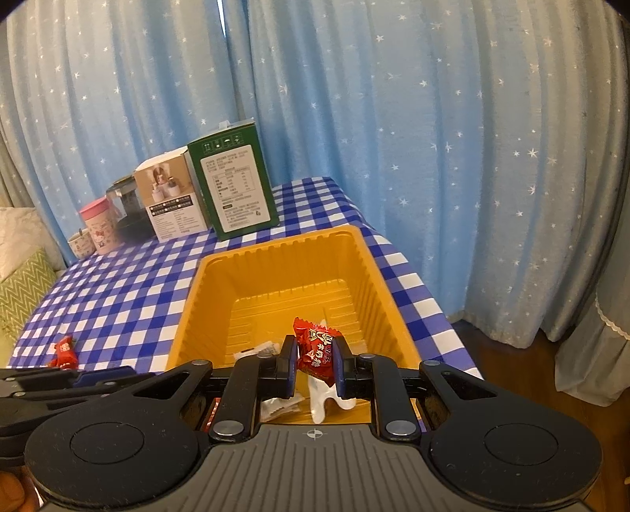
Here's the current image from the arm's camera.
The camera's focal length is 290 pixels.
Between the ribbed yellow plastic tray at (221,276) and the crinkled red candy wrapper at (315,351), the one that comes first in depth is the crinkled red candy wrapper.
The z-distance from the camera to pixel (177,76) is 68.7 centimetres.
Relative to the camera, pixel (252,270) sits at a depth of 38.3 centimetres.
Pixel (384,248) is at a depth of 43.5 centimetres.
